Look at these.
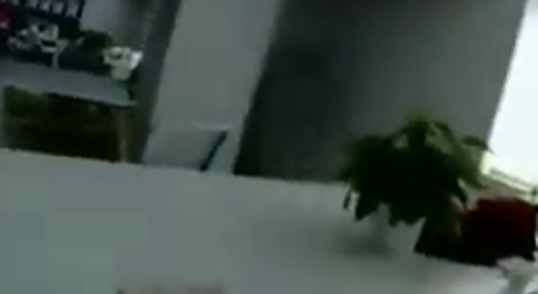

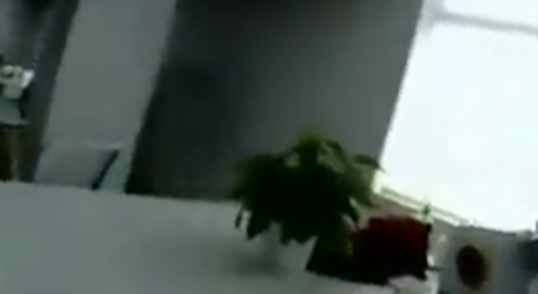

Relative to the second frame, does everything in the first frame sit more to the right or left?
Right.

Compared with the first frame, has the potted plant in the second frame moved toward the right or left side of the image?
Left.

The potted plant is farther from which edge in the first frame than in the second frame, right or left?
Left.

